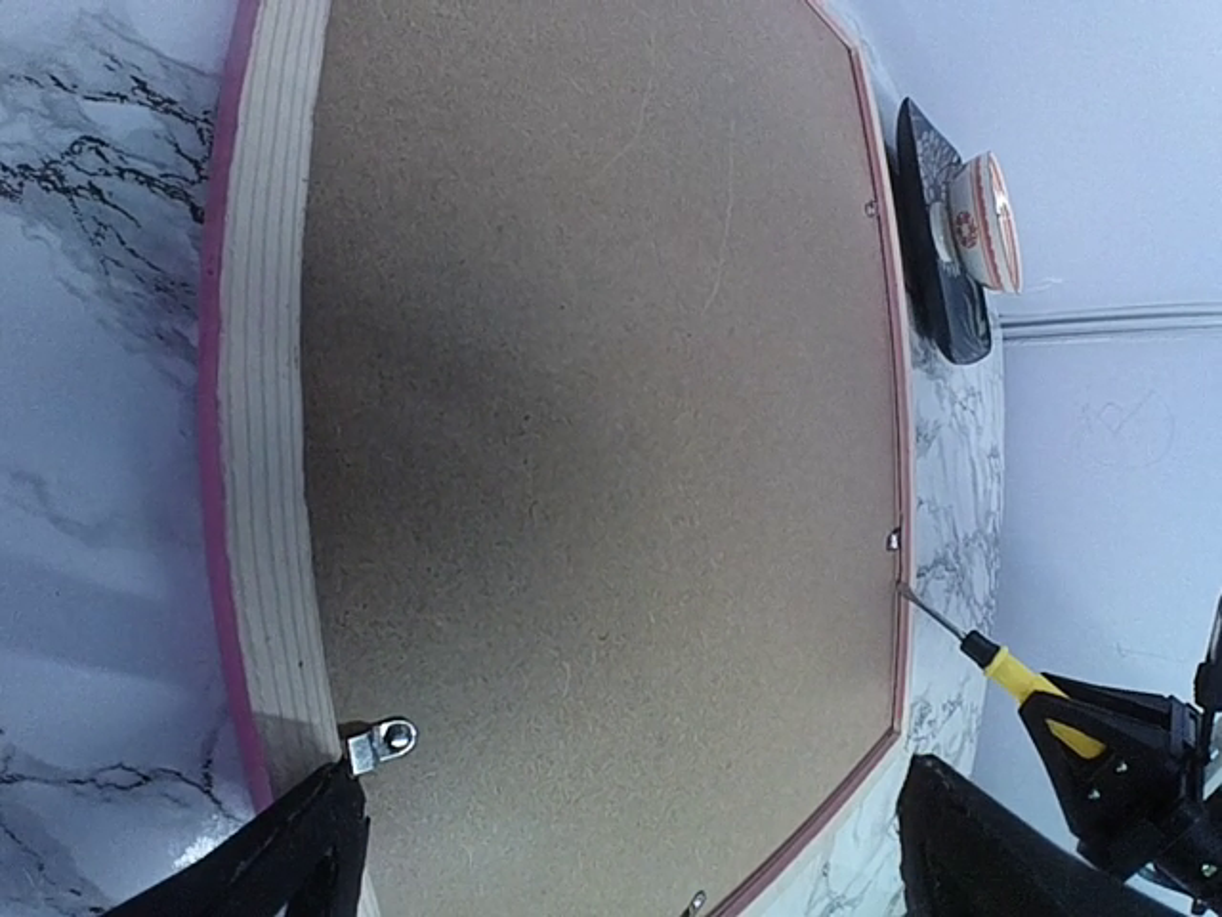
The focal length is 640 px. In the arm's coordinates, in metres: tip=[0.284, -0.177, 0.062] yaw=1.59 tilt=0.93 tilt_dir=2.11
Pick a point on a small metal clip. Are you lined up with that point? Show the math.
Small metal clip: at (388, 740)
Spot straight below the gripper: (460, 729)
Error right in the image ≈ -0.017 m
Error up in the image ≈ 0.002 m
Image right, in the arm's axes = (cos(yaw), sin(yaw)) = (cos(1.59), sin(1.59)) = (-0.019, 1.000)
Image up, in the arm's axes = (-sin(yaw), cos(yaw)) = (-1.000, -0.019)
Move = error right × image right + error up × image up = -0.017 × (-0.019, 1.000) + 0.002 × (-1.000, -0.019) = (-0.002, -0.017) m
New position = tip + move = (0.284, -0.177) + (-0.002, -0.017) = (0.282, -0.194) m
Length of the move = √((-0.002)² + (-0.017)²) = 0.017 m
Lined up (within 0.02 m)? 0.017 < 0.02, so yes
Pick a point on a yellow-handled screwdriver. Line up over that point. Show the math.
Yellow-handled screwdriver: at (999, 667)
Spot straight below the gripper: (460, 729)
Error right in the image ≈ 0.264 m
Error up in the image ≈ -0.054 m, after correcting for the viewing angle (in raw pixels, the point is above the landing spot)
Image right, in the arm's axes = (cos(yaw), sin(yaw)) = (cos(1.59), sin(1.59)) = (-0.019, 1.000)
Image up, in the arm's axes = (-sin(yaw), cos(yaw)) = (-1.000, -0.019)
Move = error right × image right + error up × image up = 0.264 × (-0.019, 1.000) + (-0.054) × (-1.000, -0.019) = (0.049, 0.265) m
New position = tip + move = (0.284, -0.177) + (0.049, 0.265) = (0.333, 0.088) m
Length of the move = √(0.049² + 0.265²) = 0.269 m
Lined up already (within 0.02 m)? 0.269 ≥ 0.02, so no
